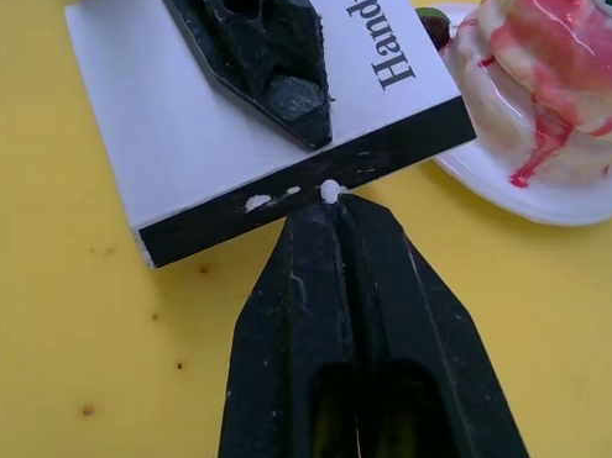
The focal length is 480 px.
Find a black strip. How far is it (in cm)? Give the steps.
Location: (420, 136)
Endpoints: (146, 248), (467, 117)
Size in the image = sqrt((467 - 146)**2 + (248 - 117)**2) = 347 px
Actual size ~ 8.2 cm
Depth = focal length * actual size / size in the image = 480 * 8.2 / 347 = 11.3 cm
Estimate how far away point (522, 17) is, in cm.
16.4
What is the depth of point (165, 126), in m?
0.117
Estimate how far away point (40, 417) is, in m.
0.115
